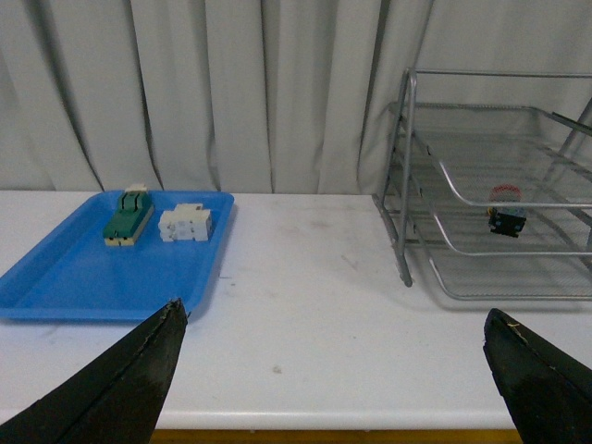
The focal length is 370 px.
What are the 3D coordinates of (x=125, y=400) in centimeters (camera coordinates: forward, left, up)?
(7.3, 3.4, -3.4)

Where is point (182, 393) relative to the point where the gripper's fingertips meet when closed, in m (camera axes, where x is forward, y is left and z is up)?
(0.264, 0.121, -0.144)

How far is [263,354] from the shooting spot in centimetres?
40.8

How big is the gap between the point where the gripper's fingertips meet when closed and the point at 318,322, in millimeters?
363

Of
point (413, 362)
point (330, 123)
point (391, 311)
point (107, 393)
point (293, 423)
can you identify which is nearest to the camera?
point (107, 393)

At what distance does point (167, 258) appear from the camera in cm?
55.2

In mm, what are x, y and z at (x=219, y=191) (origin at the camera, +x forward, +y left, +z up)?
(734, 151, 72)

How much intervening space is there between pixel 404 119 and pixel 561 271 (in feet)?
1.060

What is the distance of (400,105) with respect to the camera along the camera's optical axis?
559 mm

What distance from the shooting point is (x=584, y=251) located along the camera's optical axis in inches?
20.24

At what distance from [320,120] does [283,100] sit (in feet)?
0.247

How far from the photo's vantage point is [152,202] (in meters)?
0.661

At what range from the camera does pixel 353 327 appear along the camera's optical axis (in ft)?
1.455

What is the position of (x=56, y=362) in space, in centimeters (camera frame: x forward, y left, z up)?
(39.9, 26.1, -14.7)

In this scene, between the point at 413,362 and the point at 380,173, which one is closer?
the point at 413,362

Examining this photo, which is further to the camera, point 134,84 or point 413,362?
point 134,84

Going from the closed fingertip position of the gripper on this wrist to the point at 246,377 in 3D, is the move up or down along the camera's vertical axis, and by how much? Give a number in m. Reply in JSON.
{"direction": "down", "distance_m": 0.135}

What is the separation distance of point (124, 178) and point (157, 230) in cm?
17.4

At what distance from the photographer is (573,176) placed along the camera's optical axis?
53.2 centimetres

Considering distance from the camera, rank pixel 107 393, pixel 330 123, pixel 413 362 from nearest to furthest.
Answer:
pixel 107 393
pixel 413 362
pixel 330 123

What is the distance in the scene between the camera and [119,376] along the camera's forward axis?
0.070 m

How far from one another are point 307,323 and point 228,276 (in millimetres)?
144

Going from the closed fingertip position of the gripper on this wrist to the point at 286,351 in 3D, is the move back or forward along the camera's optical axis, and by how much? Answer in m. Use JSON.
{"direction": "forward", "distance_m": 0.312}

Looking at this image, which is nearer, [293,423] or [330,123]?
[293,423]

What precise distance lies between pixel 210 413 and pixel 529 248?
52.7cm

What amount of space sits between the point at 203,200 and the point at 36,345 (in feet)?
1.116

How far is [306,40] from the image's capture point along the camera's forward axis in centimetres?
57.4
